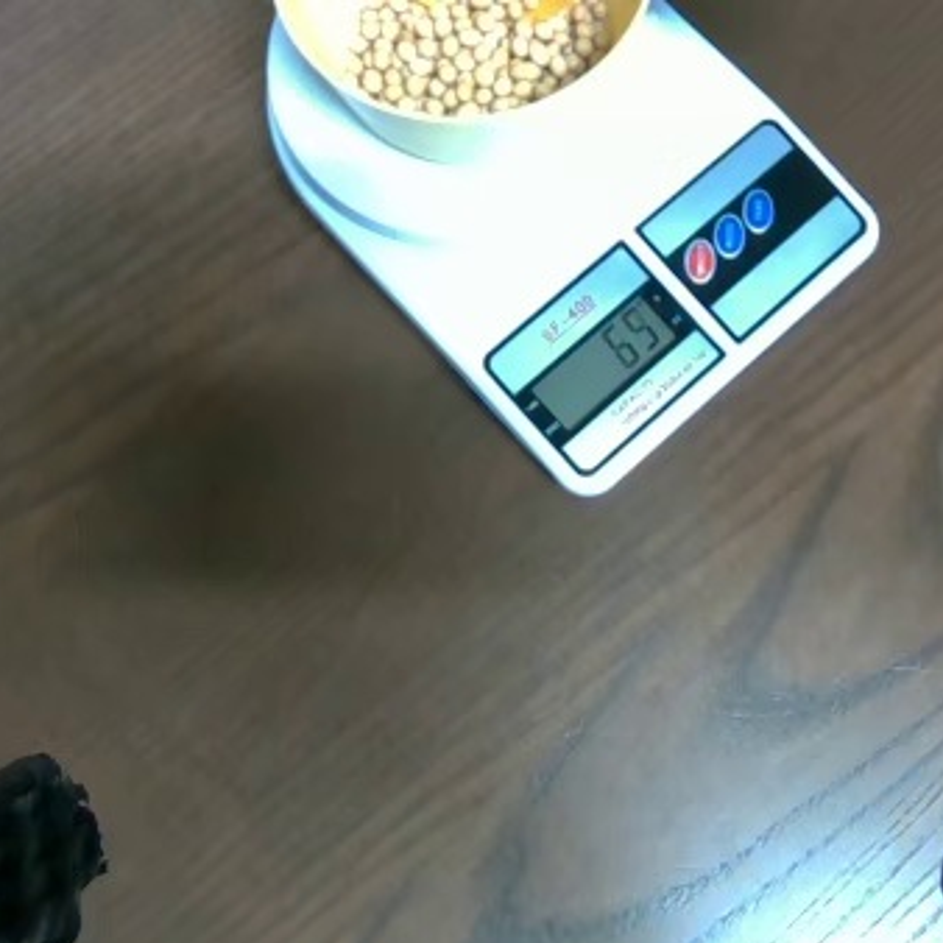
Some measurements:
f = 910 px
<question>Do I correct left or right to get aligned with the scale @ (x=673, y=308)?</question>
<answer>right</answer>
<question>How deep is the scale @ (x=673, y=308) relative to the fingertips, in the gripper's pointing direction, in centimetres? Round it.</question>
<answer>roughly 25 cm</answer>
